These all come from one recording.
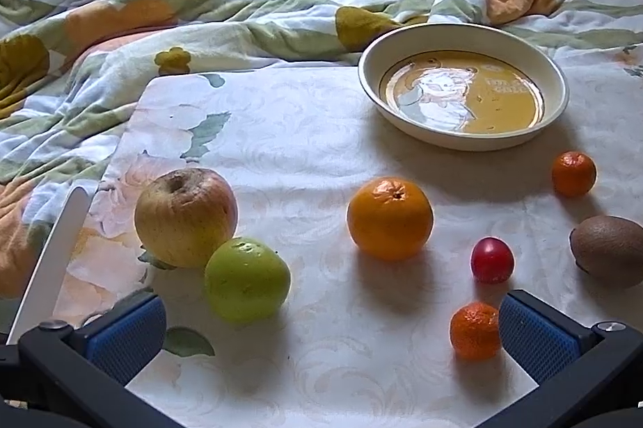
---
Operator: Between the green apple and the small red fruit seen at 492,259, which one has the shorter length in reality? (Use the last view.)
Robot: small red fruit
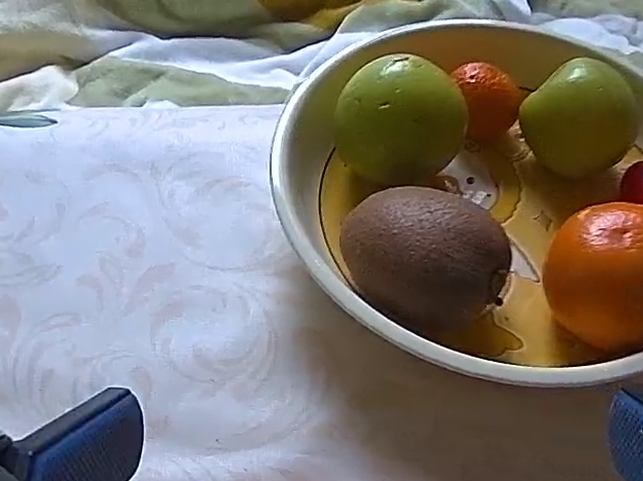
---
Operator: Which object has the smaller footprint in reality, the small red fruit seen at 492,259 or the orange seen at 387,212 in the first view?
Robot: small red fruit
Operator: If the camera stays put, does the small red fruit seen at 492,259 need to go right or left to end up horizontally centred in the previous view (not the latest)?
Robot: left
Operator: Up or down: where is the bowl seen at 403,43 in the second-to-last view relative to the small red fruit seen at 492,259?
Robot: up
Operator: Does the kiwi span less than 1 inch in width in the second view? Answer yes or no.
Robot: no
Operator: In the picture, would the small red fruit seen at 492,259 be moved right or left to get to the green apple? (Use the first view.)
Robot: left
